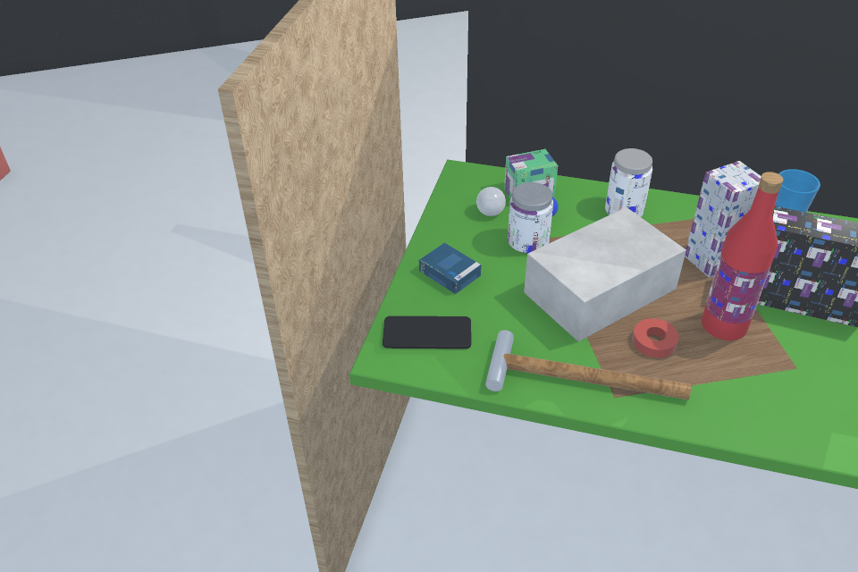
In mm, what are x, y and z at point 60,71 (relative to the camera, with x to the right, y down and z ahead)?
(-1689, -985, 3777)

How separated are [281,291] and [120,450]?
1.21 metres

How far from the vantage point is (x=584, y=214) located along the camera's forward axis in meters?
1.62

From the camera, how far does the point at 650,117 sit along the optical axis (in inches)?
71.76

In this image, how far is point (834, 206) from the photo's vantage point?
6.059ft

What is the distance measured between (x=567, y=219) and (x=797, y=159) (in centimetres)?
58.0

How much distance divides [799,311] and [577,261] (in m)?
0.39

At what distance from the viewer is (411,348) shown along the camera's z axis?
4.470 feet

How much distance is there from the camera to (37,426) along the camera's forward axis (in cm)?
228.0

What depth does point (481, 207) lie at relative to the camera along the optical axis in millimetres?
1596

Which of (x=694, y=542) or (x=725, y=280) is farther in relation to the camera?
(x=694, y=542)

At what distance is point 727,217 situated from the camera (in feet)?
4.55

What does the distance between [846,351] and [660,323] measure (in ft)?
0.99

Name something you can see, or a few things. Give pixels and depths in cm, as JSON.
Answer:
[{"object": "box", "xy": [602, 273], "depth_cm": 135.8}, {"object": "jar", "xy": [530, 216], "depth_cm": 147.2}]

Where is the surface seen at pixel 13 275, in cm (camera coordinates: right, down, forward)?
(-138.2, -3.4, 274.4)

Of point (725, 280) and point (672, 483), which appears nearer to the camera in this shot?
point (725, 280)

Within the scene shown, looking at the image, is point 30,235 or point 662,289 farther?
point 30,235

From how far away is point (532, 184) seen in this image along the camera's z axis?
1.50 m
